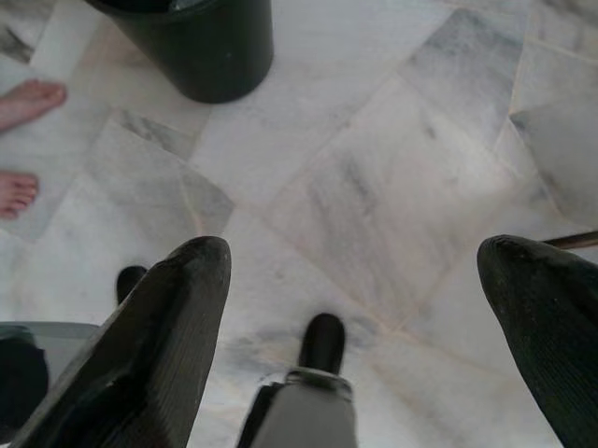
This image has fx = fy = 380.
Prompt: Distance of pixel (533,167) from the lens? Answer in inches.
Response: 27.6 inches

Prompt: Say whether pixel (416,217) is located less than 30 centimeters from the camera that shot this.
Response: no

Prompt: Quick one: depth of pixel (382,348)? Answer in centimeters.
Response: 65.9 centimeters

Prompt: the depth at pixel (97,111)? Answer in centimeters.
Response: 78.4 centimeters

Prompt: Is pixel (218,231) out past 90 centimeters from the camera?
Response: no

